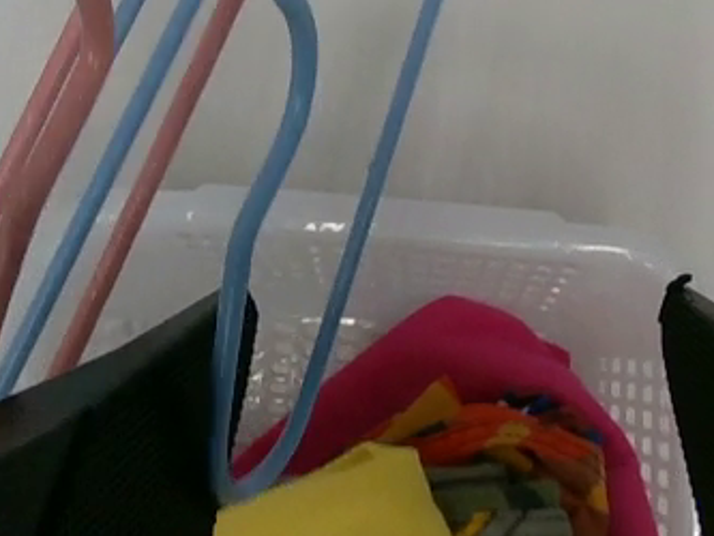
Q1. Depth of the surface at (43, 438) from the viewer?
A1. That's 8.8 centimeters.

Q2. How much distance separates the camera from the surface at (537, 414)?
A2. 32.8 centimeters.

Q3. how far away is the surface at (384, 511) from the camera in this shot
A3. It's about 25.5 centimeters away.

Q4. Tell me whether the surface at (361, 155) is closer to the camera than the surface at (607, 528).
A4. No.

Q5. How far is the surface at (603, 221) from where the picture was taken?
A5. Close to 42.4 centimeters.

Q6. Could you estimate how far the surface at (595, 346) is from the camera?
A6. 38.0 centimeters or so.

